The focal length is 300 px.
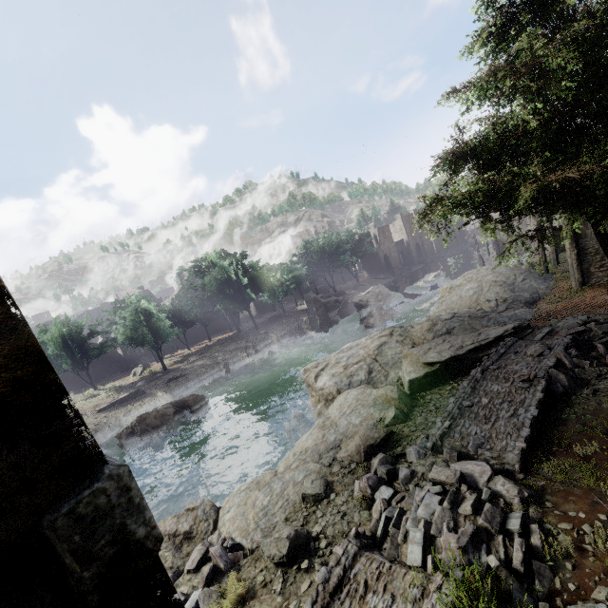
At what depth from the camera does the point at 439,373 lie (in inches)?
475

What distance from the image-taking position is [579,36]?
341 inches

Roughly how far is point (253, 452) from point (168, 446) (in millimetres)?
6982

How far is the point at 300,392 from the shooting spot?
22.5 metres

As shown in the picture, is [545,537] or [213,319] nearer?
[545,537]

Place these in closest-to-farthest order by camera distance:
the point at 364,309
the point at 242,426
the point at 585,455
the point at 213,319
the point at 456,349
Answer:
the point at 585,455 → the point at 456,349 → the point at 242,426 → the point at 364,309 → the point at 213,319

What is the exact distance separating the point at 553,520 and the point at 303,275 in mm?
48761

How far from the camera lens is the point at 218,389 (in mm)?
27844

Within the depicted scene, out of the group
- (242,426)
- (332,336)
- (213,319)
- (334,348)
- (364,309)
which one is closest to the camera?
(242,426)

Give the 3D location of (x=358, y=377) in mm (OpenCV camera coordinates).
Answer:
(2680, 3612, 14914)

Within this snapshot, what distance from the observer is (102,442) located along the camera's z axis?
22703mm

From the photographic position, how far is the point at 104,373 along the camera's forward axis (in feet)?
137

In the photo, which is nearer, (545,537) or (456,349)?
(545,537)

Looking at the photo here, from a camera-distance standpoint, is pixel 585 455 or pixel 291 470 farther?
pixel 291 470

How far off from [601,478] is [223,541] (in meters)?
8.63

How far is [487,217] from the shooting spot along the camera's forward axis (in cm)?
1089

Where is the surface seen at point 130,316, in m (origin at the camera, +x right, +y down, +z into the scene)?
(-18.29, 1.35, 32.06)

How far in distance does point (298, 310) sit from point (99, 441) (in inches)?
1300

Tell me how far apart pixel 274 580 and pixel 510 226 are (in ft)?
46.6

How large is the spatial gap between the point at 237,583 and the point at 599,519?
6720mm

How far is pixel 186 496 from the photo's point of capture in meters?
13.6

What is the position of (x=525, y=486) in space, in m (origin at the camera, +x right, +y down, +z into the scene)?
(4.34, 3.58, 5.95)

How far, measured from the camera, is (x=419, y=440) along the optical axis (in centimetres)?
834
